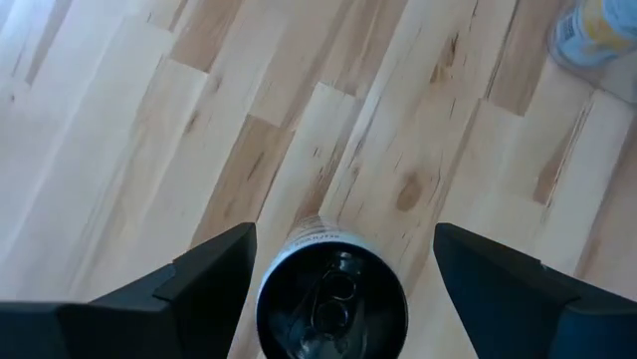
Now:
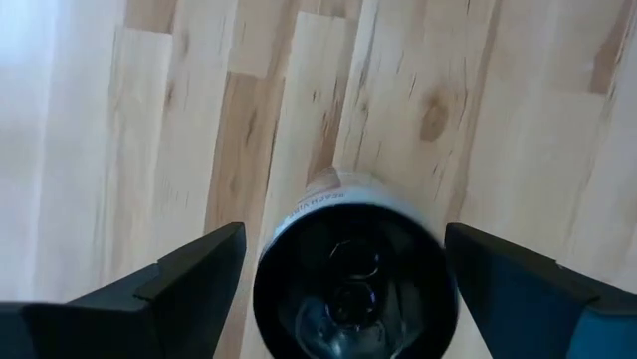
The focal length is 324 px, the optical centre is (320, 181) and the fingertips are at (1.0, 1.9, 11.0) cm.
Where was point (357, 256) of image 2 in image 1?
[342, 282]
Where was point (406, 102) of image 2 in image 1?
[391, 174]
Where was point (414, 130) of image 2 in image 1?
[392, 199]
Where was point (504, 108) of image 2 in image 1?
[466, 197]
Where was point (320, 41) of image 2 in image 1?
[330, 109]
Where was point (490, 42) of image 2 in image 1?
[464, 142]
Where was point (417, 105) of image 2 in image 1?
[399, 178]
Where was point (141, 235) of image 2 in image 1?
[128, 239]
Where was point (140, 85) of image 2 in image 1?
[169, 108]
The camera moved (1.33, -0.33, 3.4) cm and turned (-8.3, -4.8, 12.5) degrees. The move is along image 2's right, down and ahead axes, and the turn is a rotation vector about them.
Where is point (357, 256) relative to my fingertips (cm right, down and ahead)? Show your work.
In image 1: (342, 282)
Lens distortion: small
Corrected for the turn = (342, 282) rotated by (8.3, 4.8, -12.5) degrees = (384, 224)
Shift in y = 224 - 256 = -32 px
Pixels from centre = 224 - 181 = 43 px
Depth = (focal length · move down - pixels from centre · move ahead) / shift = (324 · (-0.33) - 43 · 3.4) / (-32) = (-106.92 - 146.2) / (-32) = -253.12 / (-32) = 7.9 cm
Right of the camera = (x - centre x) · depth / focal length = (357 - 320) · 7.9 / 324 = 0.9 cm
Down from the camera = (y - centre y) · depth / focal length = (256 - 181) · 7.9 / 324 = 1.8 cm
Offset = (right, down, depth) - fingertips = (0.9, 1.8, 7.9) - (1.0, 1.9, 11.0) = (-0.1, -0.1, -3.1) cm
Between the fingers? maybe
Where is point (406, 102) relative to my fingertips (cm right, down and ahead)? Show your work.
In image 1: (391, 174)
Lens distortion: small
Corrected for the turn = (391, 174) rotated by (8.3, 4.8, -12.5) degrees = (413, 107)
Shift in x = 413 - 406 = 7 px, too small to triangulate
Depth ≈ 22.8 cm
Right of the camera = (x - centre x) · depth / focal length = (406 - 320) · 22.8 / 324 = 6.1 cm
Down from the camera = (y - centre y) · depth / focal length = (102 - 181) · 22.8 / 324 = -5.6 cm
Offset = (right, down, depth) - fingertips = (6.1, -5.6, 22.8) - (1.0, 1.9, 11.0) = (5.1, -7.5, 11.8) cm
Between the fingers? no
